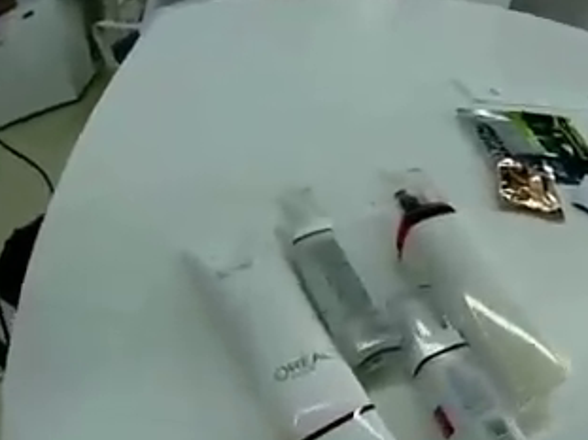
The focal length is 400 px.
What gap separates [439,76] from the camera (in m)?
0.464

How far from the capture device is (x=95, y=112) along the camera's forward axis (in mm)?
440

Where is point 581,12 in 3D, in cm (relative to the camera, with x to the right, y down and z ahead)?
(207.0, -178.6, 223.0)

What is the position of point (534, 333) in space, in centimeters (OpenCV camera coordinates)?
(11.7, 5.4, 16.5)

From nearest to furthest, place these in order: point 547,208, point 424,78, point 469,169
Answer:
1. point 547,208
2. point 469,169
3. point 424,78

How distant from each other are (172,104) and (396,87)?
251 millimetres

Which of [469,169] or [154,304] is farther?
[469,169]

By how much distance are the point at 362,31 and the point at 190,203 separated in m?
0.449

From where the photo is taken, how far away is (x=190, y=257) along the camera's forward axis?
0.861ft

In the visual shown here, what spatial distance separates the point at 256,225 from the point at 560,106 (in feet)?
1.420

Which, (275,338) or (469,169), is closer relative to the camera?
(275,338)

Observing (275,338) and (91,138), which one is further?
(91,138)

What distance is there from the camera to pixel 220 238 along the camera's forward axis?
27.3cm

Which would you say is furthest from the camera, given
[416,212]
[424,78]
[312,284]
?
[424,78]

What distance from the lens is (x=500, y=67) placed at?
1.676 ft

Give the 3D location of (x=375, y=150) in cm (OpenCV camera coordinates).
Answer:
(6.9, -6.2, 34.0)

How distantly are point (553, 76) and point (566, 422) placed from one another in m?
0.563

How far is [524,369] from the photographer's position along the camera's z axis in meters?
0.155

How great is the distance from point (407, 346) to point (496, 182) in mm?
192

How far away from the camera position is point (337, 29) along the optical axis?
598mm

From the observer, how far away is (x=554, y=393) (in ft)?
0.567

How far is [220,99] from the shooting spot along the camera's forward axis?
0.424 meters

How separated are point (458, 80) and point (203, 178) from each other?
1.122 feet
